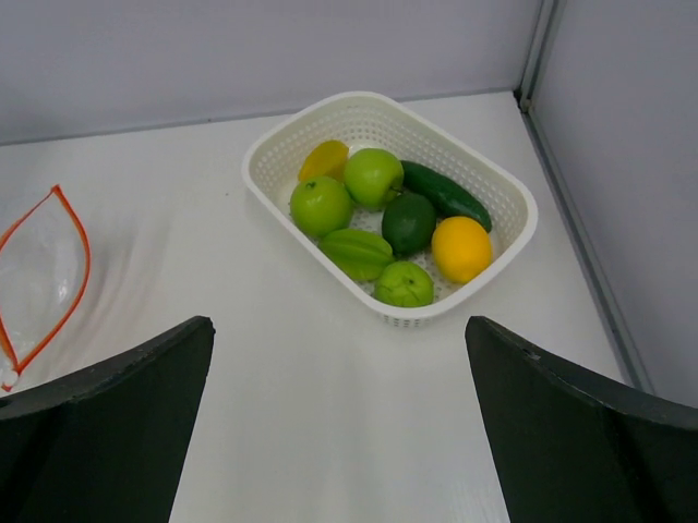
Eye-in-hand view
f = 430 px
### Is the lemon @ (461, 247) within a radius of 80 cm around the gripper fingertips? Write 1 for yes and 0 for no.
1

### fingertips—the cucumber @ (452, 201) distance? Answer in centimeters.
42.5

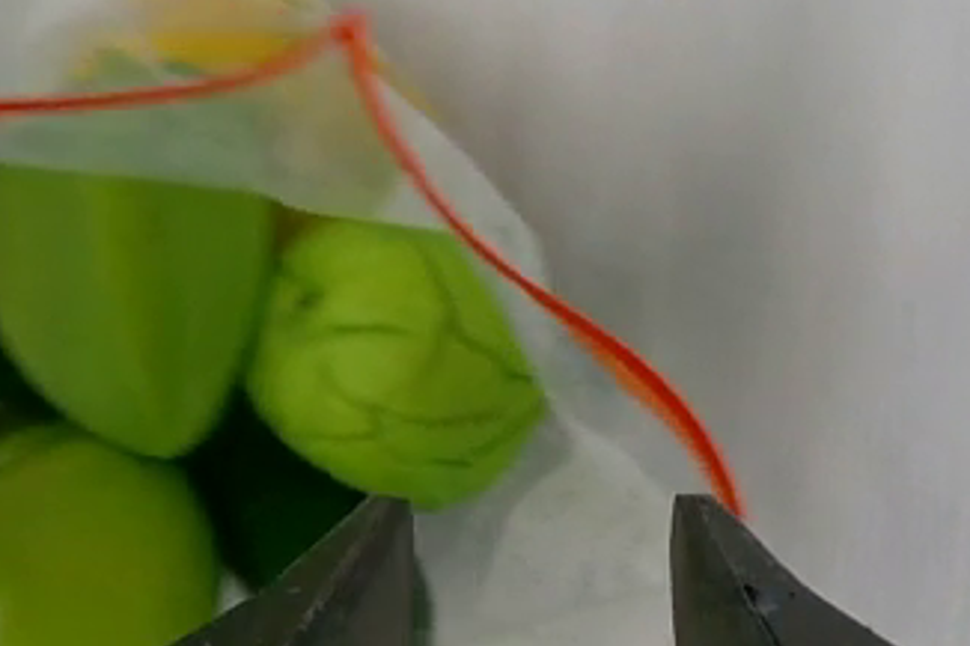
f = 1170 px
### Is the round green fruit @ (394, 376) within a radius of 20 cm around the gripper fingertips? Write 1 for yes and 0 for no.
1

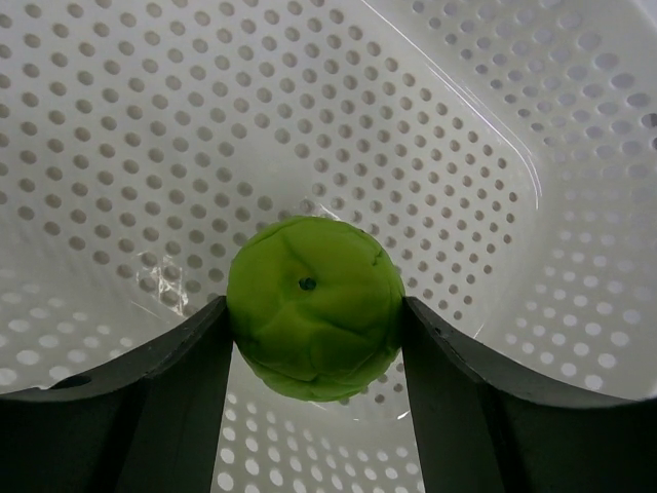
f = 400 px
### Is the round green fruit within a radius of 5 cm around the gripper fingertips? Write 1 for yes and 0 for no.
1

